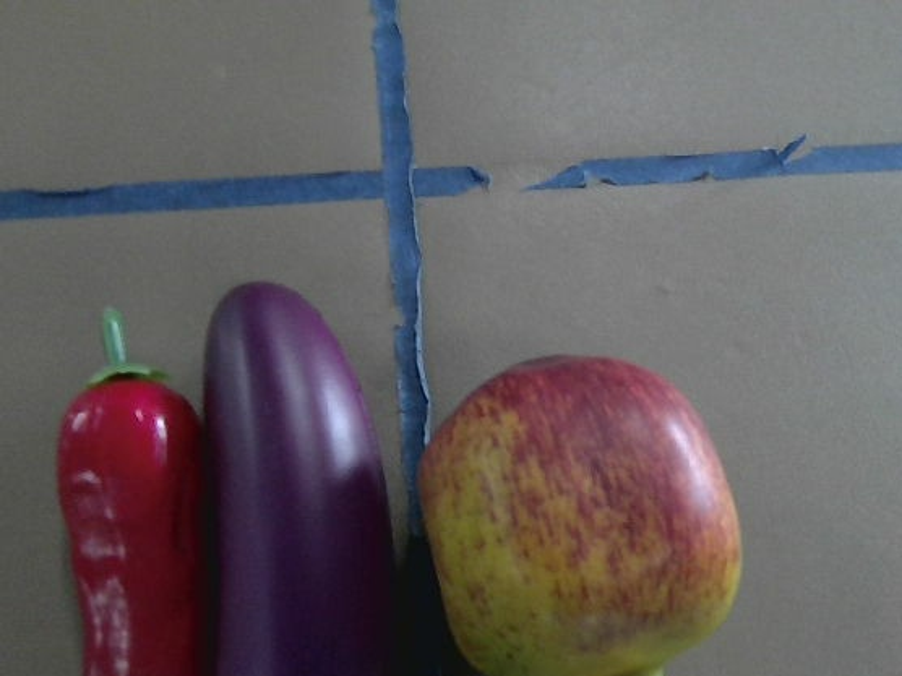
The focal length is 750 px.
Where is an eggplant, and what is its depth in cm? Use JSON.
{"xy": [297, 479], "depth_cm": 17.6}
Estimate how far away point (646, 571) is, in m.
0.14
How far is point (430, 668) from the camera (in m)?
0.20
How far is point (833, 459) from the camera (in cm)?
23.0
